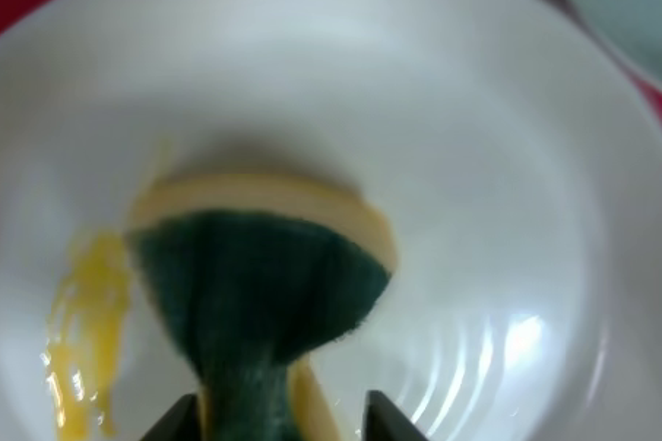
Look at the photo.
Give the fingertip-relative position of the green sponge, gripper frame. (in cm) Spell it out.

left zero centimetres; up four centimetres; forward zero centimetres

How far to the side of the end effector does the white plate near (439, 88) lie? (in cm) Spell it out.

right four centimetres

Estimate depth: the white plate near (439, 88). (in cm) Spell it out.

eleven centimetres

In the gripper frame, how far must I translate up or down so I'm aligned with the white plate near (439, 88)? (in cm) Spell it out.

up six centimetres

